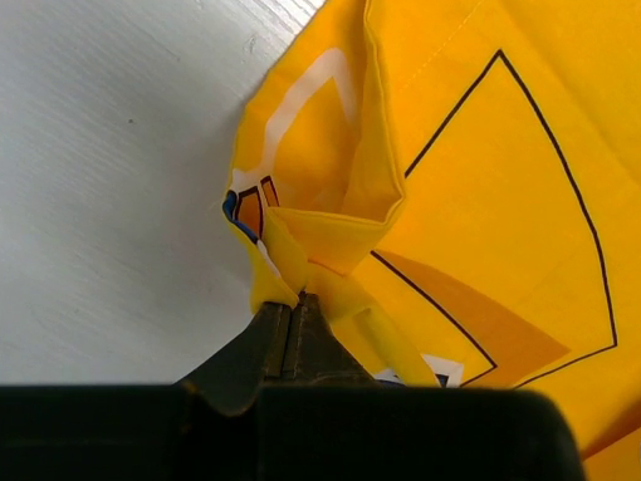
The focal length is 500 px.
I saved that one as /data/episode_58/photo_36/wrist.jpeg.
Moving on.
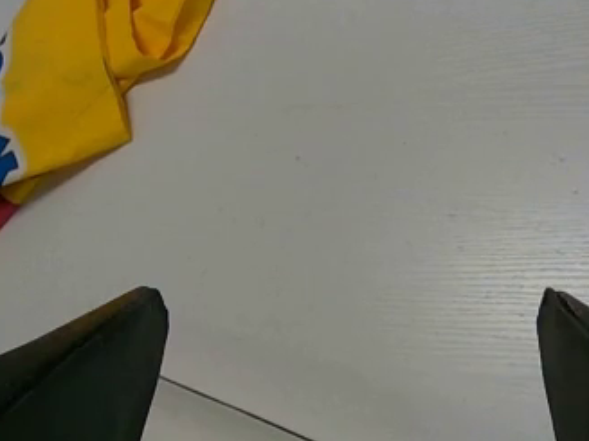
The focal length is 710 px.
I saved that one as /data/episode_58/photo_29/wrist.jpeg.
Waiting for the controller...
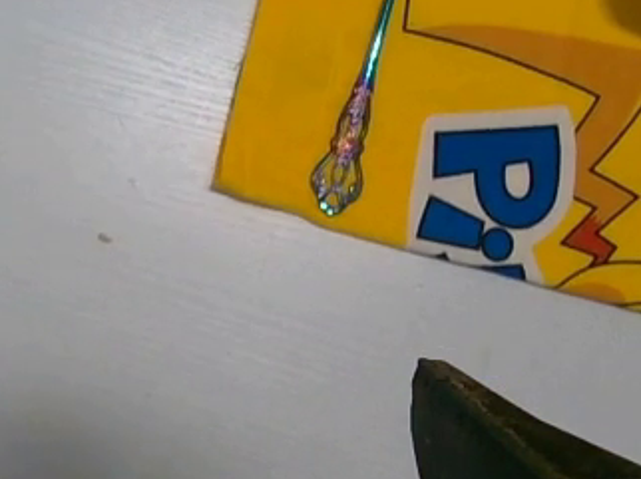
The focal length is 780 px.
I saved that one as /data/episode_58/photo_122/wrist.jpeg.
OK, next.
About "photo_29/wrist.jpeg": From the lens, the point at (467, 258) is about 0.42 m away.
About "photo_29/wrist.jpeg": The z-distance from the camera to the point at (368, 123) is 0.49 m.
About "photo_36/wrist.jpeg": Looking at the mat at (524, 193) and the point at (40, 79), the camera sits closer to the point at (40, 79).
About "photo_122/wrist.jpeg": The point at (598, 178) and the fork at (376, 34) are 0.13 m apart.
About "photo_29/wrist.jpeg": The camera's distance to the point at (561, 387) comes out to 0.13 m.
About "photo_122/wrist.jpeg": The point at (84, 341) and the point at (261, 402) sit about 0.09 m from each other.
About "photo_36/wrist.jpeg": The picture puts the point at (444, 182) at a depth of 0.21 m.
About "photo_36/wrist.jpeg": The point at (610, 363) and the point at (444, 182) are 0.15 m apart.
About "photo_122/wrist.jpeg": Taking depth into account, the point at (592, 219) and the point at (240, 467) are 0.22 m apart.
